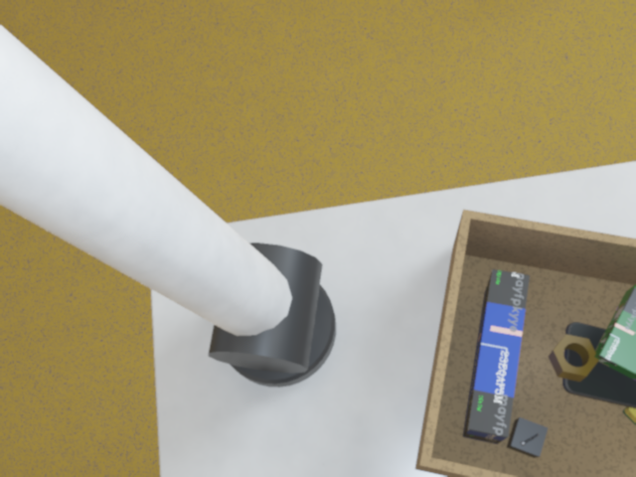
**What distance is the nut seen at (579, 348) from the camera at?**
Roughly 722mm.

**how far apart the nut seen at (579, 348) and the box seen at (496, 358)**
Roughly 83mm.

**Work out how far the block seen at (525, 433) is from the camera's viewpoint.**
Roughly 756mm.

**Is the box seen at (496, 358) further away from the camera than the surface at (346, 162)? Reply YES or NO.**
NO.

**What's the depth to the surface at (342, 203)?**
Roughly 1697mm.

